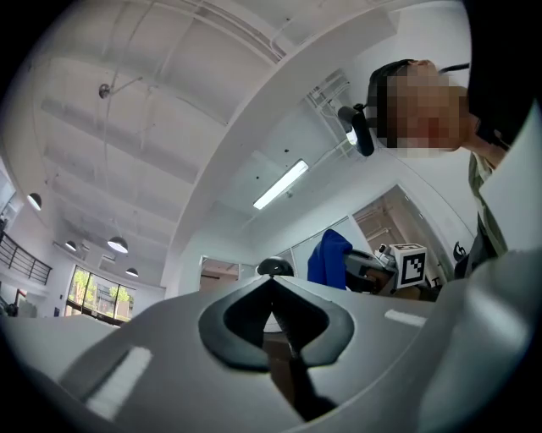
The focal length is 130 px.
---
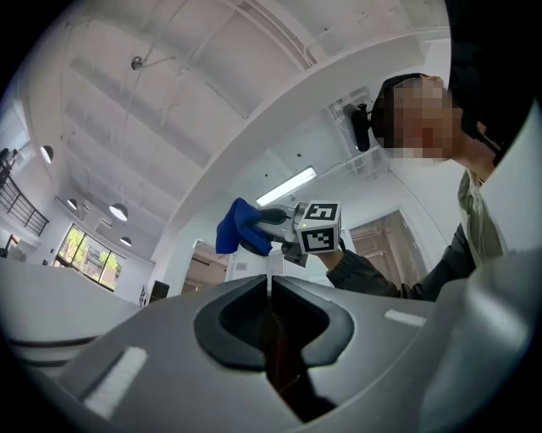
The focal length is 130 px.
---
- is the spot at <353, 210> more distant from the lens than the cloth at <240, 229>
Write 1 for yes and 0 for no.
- 1
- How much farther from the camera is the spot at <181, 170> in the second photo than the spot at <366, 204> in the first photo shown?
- 48 centimeters
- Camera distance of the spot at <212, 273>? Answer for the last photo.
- ~500 centimeters
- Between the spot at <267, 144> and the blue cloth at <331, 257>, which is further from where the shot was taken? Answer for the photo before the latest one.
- The spot at <267, 144>
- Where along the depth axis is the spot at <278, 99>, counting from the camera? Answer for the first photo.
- ~58 centimeters
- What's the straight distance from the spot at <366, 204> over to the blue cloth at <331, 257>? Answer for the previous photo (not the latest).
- ~230 centimeters
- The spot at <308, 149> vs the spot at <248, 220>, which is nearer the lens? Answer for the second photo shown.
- The spot at <248, 220>
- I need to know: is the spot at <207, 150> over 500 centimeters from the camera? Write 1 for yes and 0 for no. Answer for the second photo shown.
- 0
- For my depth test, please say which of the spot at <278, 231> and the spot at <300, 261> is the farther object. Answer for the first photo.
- The spot at <278, 231>
